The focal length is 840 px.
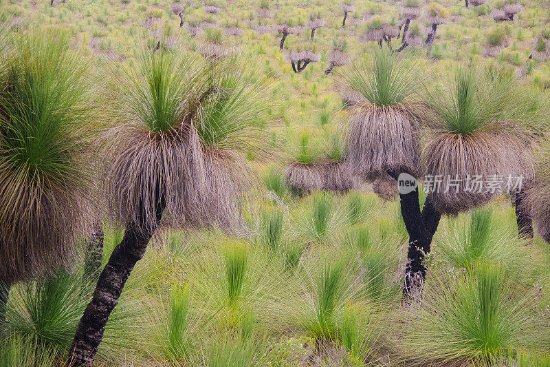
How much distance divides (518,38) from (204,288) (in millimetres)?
35521

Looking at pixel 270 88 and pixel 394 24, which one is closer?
pixel 270 88

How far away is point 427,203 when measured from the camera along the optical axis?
10.7m

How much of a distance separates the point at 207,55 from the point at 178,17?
163ft

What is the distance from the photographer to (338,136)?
13672 millimetres

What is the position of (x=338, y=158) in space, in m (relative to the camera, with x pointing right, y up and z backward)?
(1.16, 0.46, -15.28)

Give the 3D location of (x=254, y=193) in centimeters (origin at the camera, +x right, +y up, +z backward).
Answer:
(-15, -8, -624)

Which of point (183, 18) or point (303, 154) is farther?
point (183, 18)

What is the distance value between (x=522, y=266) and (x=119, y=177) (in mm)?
7429

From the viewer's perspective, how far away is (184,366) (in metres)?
7.31

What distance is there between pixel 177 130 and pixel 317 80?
32225mm

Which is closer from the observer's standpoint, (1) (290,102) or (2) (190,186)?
(2) (190,186)

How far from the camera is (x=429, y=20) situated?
2087 inches

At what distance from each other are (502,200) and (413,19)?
112 ft

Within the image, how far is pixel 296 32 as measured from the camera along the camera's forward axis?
5525 cm

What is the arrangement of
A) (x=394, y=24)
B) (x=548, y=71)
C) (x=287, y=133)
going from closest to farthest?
(x=287, y=133), (x=548, y=71), (x=394, y=24)

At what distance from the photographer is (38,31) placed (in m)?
5.64

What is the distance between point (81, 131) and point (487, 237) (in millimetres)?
7548

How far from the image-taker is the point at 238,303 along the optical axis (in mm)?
8953

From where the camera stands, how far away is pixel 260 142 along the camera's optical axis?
6.30 m

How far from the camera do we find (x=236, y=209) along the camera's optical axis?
20.0 feet

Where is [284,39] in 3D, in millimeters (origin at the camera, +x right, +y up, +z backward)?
(574, 8888, -51719)

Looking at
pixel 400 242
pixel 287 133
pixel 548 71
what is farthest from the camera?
pixel 548 71
